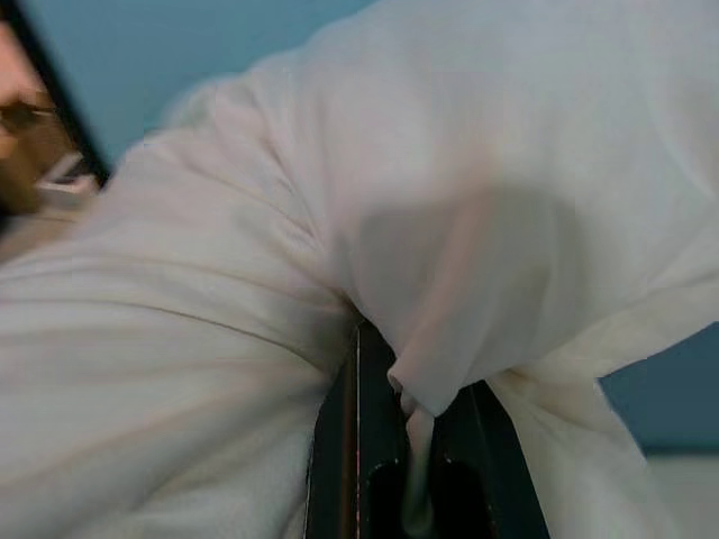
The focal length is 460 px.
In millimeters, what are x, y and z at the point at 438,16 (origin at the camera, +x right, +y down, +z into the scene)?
(15, -49, 90)

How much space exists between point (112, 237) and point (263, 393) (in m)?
0.062

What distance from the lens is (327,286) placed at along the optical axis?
0.099 meters

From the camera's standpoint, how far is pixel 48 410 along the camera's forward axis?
74 millimetres

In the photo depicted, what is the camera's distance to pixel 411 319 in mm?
72

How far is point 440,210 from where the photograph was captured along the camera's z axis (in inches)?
2.76

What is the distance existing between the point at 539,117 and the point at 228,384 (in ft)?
0.224

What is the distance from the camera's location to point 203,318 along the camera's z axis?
0.094 meters

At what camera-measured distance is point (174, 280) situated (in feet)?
0.324

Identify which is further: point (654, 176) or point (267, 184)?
point (267, 184)

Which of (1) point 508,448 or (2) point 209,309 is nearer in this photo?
(1) point 508,448

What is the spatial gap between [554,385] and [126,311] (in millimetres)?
86

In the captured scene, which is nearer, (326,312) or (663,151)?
(663,151)

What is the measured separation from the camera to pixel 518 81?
75mm

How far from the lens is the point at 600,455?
0.089 m

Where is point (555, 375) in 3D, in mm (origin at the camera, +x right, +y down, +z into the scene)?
(36, 21, 86)

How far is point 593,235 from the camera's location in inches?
2.73

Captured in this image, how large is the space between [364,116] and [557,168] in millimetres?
39

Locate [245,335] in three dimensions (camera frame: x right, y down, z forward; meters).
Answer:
(-0.024, 0.015, 0.092)

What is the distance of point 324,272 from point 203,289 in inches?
1.03

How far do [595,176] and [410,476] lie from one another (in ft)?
0.172
